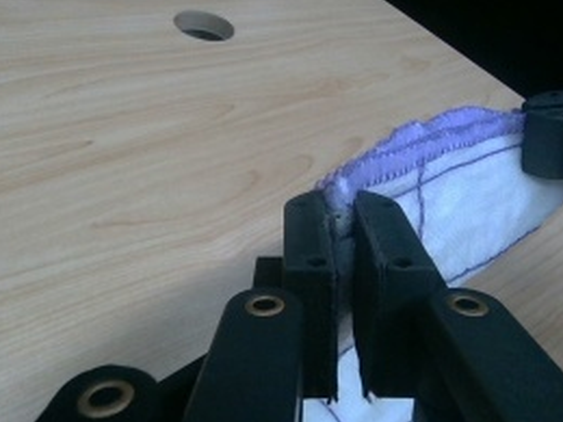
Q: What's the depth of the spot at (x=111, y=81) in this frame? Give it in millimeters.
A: 311 mm
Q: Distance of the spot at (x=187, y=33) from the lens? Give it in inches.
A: 16.1 in
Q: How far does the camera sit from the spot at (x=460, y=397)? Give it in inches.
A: 2.2 in
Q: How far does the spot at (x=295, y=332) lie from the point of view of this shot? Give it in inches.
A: 2.6 in
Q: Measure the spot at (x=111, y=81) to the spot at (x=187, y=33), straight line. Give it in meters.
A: 0.124 m
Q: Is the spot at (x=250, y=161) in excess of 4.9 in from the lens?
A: Yes
